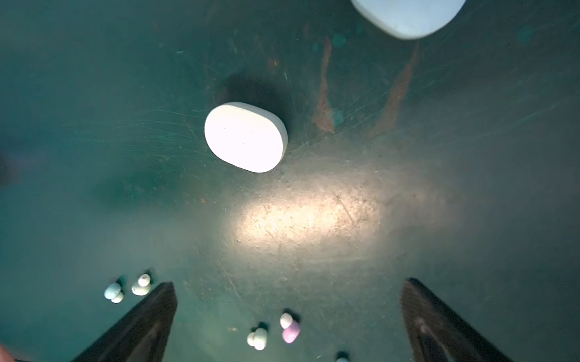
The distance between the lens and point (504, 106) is 14 centimetres.
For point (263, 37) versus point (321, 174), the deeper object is point (321, 174).
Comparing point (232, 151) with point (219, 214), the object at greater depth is point (219, 214).
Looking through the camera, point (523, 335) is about 20 centimetres away.
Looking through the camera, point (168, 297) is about 9 centimetres away.
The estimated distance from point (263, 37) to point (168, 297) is 15 centimetres.
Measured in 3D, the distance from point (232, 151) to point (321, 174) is 7 centimetres.
